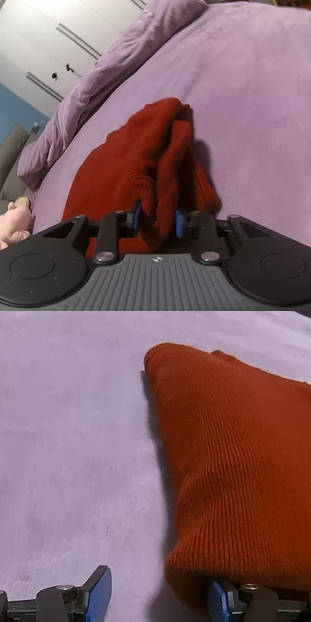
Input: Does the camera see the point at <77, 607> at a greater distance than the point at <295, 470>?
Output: nope
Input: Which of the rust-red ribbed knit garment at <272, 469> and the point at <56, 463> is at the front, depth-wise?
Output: Should be the rust-red ribbed knit garment at <272, 469>.
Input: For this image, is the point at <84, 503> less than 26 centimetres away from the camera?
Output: yep
